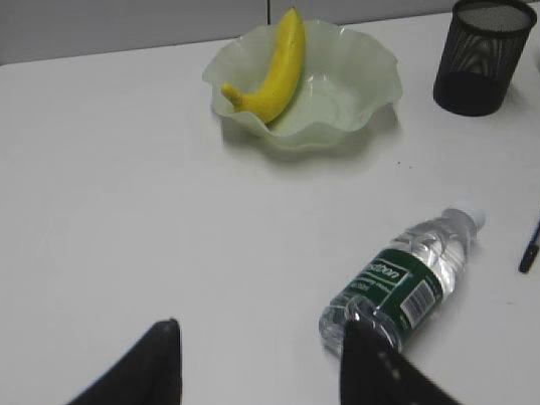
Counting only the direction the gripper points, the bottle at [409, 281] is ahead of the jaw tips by 216 millimetres.
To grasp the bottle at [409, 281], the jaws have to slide right.
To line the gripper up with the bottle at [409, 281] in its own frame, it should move 110 millimetres to the right and 90 millimetres down.
